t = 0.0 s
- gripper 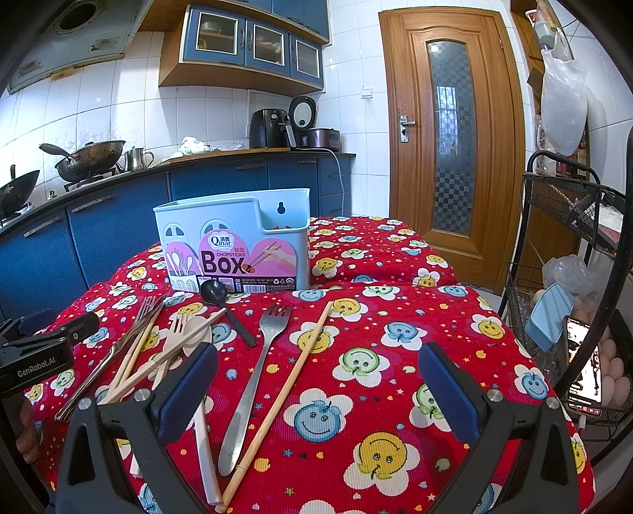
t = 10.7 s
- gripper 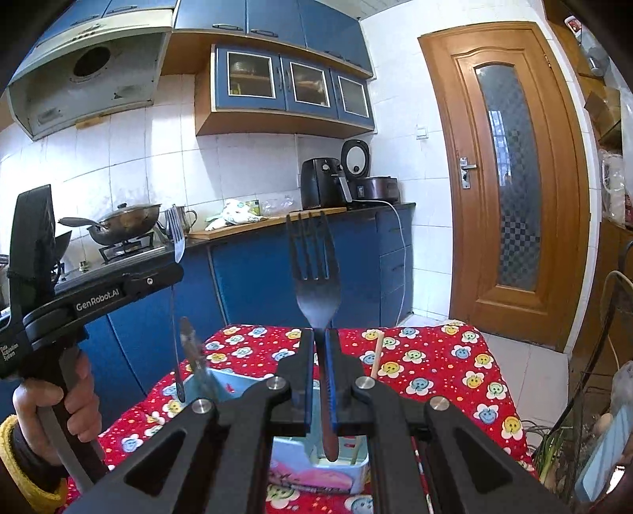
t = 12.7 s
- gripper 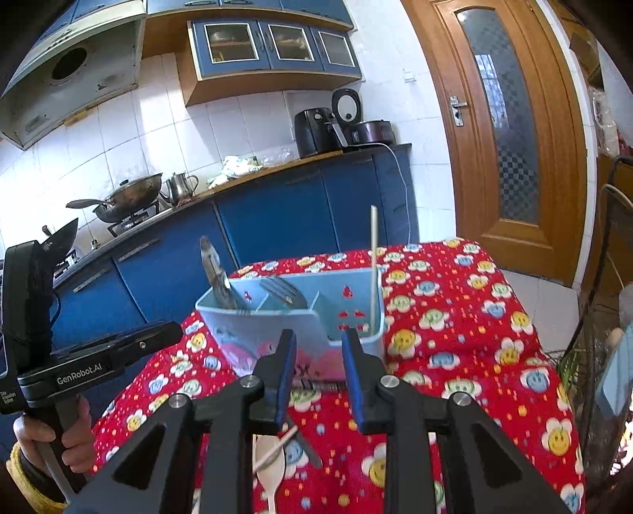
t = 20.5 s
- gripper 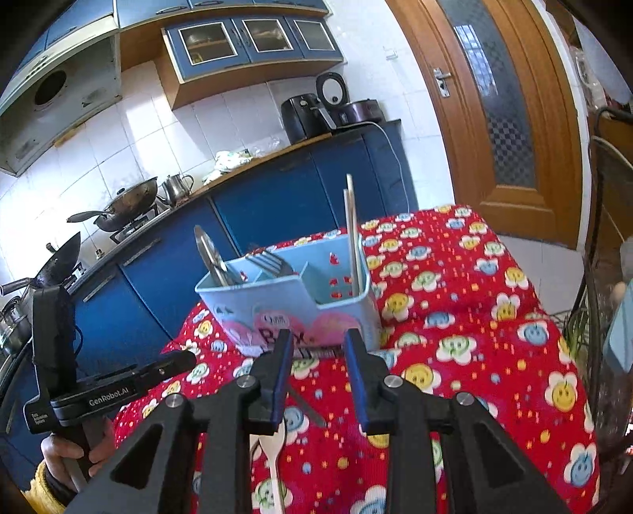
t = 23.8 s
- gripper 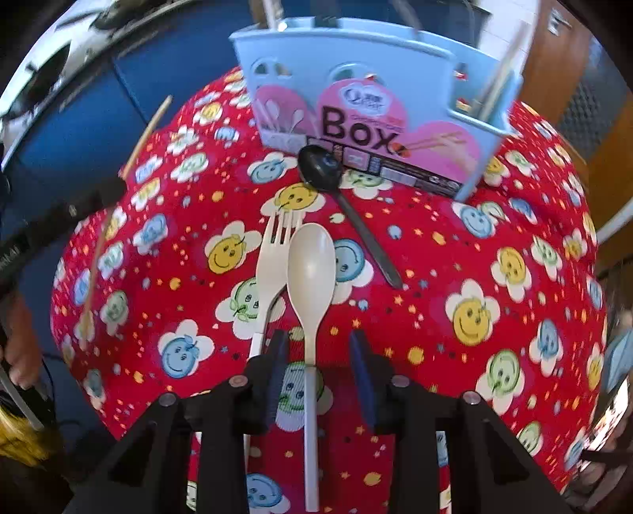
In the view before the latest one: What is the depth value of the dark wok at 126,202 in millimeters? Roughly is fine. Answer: 642
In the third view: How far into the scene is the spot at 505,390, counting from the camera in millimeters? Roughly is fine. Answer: 159
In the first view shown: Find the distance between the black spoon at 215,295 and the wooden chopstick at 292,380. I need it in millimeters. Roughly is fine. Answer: 141
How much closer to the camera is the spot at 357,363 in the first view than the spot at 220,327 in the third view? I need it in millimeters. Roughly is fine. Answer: 73
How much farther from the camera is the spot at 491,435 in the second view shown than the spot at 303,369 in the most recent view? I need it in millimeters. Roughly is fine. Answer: 63
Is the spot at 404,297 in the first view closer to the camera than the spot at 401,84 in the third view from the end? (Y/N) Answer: Y.
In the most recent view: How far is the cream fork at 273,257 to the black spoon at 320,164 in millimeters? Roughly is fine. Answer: 72
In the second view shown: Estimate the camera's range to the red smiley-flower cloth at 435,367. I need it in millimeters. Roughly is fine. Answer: 330
